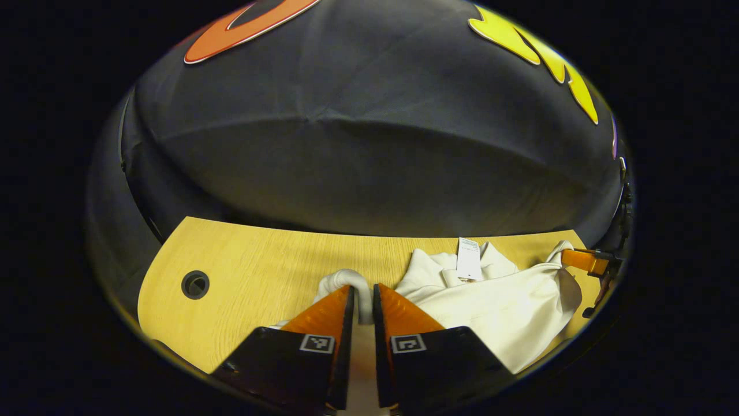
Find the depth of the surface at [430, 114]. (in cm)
~14.6 centimeters

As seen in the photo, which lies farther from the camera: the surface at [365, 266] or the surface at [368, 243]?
the surface at [368, 243]

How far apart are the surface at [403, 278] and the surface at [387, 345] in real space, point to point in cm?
~14.3 centimeters

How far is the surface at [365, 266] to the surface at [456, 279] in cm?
~11.6 centimeters

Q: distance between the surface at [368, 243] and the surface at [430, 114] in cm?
~20.1 centimeters

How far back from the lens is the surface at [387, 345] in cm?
~6.2 centimeters

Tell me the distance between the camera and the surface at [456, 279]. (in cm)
~19.2 centimeters

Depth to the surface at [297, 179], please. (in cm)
~20.3 centimeters

